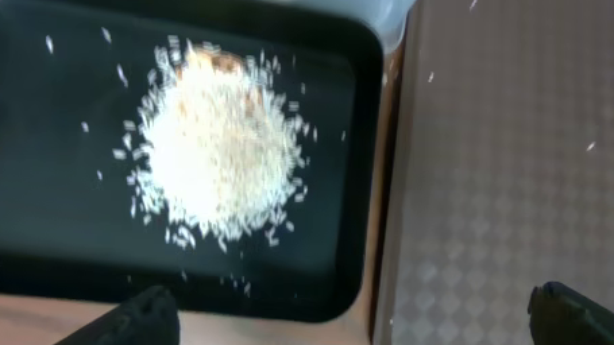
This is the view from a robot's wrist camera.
Query: Could you figure out which of the surface at column 66, row 287 and the surface at column 576, row 128 is farther away?
Result: The surface at column 576, row 128.
Query: What distance is the surface at column 495, row 227 from the camera at? Don't use digits.
Result: Thirty centimetres.
Query: How far is the surface at column 230, row 6 from where the picture was taken? Don't use digits.
Result: Twenty-eight centimetres.
Query: What distance separates the surface at column 288, row 24 from the camera? Don't use digits.
Result: Twenty-nine centimetres.
Query: Find the depth of the surface at column 358, row 235. Don't use digits.
Result: Twenty-six centimetres.
